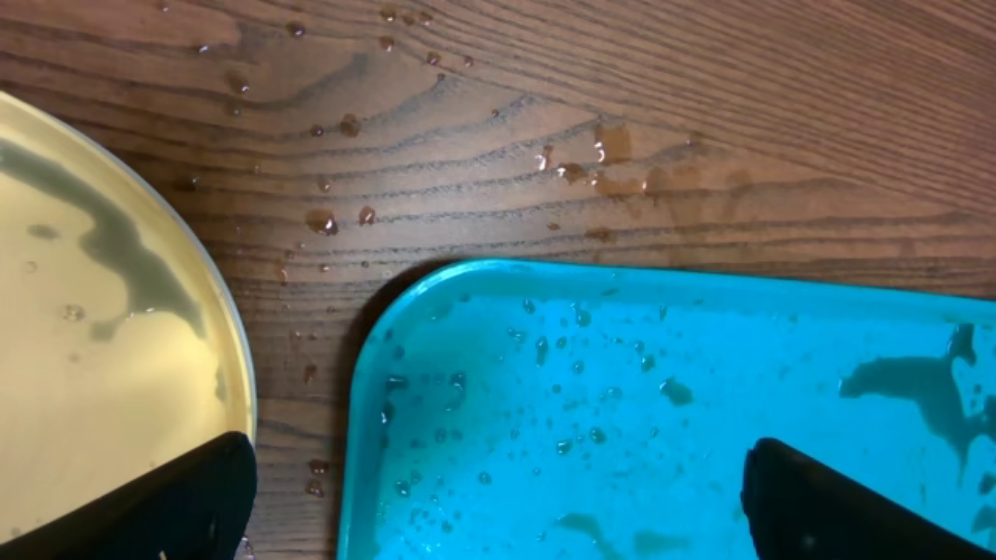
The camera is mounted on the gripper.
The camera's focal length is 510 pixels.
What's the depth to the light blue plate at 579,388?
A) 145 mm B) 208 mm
B
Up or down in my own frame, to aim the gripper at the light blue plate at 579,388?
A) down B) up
A
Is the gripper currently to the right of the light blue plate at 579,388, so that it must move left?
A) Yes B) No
B
